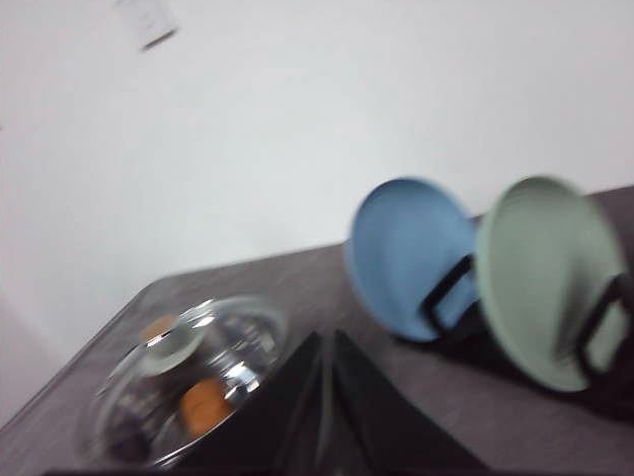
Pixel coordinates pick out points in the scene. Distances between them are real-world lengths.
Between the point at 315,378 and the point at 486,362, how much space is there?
17.39 inches

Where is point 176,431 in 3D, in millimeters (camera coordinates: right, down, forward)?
(-164, 227, 544)

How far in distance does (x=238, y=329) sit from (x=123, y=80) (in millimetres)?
593

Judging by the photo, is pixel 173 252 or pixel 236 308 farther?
pixel 173 252

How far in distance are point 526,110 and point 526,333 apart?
0.397 metres

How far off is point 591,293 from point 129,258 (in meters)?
1.031

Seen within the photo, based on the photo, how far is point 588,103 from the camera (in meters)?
0.644

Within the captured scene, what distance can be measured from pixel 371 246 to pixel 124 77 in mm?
630

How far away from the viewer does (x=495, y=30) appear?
63.7 cm

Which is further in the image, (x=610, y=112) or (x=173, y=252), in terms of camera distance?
(x=173, y=252)

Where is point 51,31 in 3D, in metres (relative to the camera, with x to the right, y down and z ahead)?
(-0.507, -0.393, 0.884)

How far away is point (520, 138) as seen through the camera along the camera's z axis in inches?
27.54

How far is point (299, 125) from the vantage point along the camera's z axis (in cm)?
81.5

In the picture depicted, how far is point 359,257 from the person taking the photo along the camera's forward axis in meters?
0.530

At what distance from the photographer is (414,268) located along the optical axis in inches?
22.60

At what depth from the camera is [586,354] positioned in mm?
394

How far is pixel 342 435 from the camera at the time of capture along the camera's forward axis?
0.303 ft

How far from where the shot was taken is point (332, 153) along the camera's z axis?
824mm

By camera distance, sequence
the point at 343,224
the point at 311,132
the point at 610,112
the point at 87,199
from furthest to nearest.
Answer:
1. the point at 87,199
2. the point at 343,224
3. the point at 311,132
4. the point at 610,112

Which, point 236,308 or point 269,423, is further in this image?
point 236,308

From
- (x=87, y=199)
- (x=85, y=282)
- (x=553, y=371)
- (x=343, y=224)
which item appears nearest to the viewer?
(x=553, y=371)

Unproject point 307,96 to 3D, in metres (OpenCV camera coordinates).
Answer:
(-0.016, -0.241, 0.781)

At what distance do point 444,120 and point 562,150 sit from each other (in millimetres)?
181
